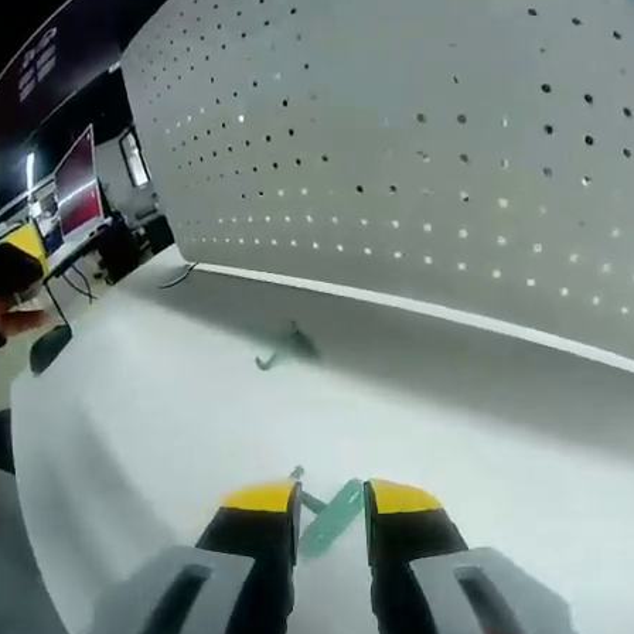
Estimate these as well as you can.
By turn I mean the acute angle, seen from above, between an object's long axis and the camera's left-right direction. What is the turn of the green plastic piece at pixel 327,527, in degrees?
48
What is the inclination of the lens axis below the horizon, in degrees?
36
